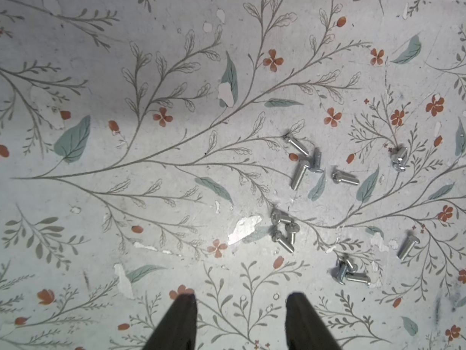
Query: The pin-like screw at [305, 166] closer than 20 cm to the fingertips?
(A) No
(B) Yes
Result: B
